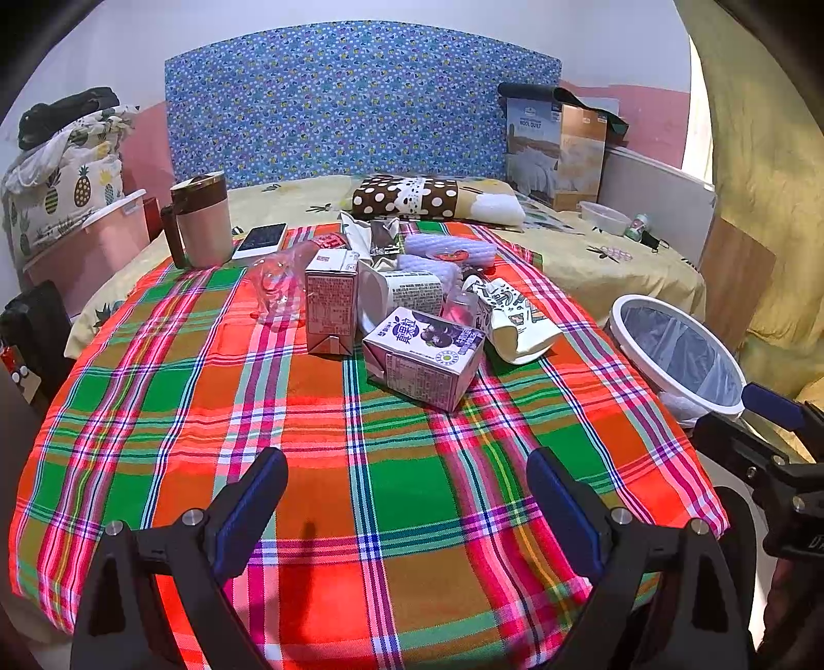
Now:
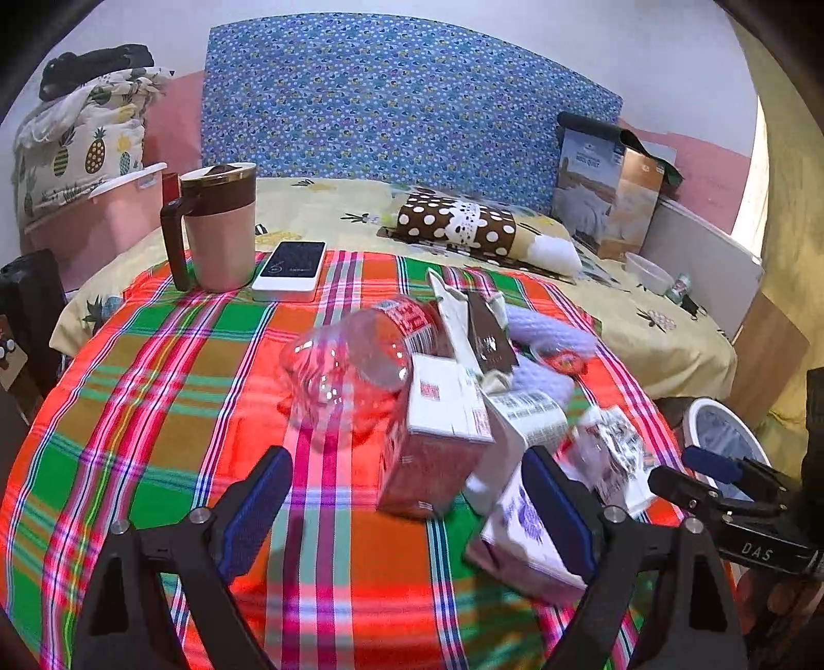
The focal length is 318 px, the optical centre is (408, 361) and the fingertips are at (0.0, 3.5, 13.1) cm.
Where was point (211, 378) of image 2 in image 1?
[206, 310]
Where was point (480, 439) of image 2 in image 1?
[348, 273]
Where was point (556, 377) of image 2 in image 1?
[440, 263]
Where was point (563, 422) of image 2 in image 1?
[437, 283]
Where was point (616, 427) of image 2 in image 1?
[500, 292]
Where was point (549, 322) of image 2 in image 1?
[454, 240]
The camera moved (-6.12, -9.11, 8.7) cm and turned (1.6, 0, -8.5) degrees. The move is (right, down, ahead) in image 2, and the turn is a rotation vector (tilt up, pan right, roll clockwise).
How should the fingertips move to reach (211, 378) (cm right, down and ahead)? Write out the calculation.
Same point in image 1: (206, 310)
Lens distortion: too large to triangulate
Estimated depth: about 20.6 cm
Right of the camera: about -14.8 cm
Down from the camera: about 1.3 cm
Offset = (right, down, depth) - fingertips = (-14.8, 1.3, 20.6) - (0.0, 3.5, 13.1) = (-14.8, -2.2, 7.5) cm
Between the fingers? no
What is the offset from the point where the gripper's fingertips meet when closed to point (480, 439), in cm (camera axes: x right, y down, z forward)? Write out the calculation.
Same point in image 1: (348, 273)
Lens distortion: small
With the camera's turn undone = (348, 273) rotated by (-1.6, 0, 8.5) degrees = (361, 275)
Parallax in y = 275 - 439 = -164 px
Pixels from centre = 275 - 361 = -86 px
Depth = (focal length * move down - pixels from centre * move ahead) / parallax = (318 * (-9.11) - (-86) * 8.7) / (-164) = (-2896.98 - (-748.2)) / (-164) = -2148.78 / (-164) = 13.1 cm
Right of the camera: about 3.1 cm
Down from the camera: about 3.4 cm
Offset = (right, down, depth) - fingertips = (3.1, 3.4, 13.1) - (0.0, 3.5, 13.1) = (3.1, -0.1, 0.0) cm
Between the fingers? maybe
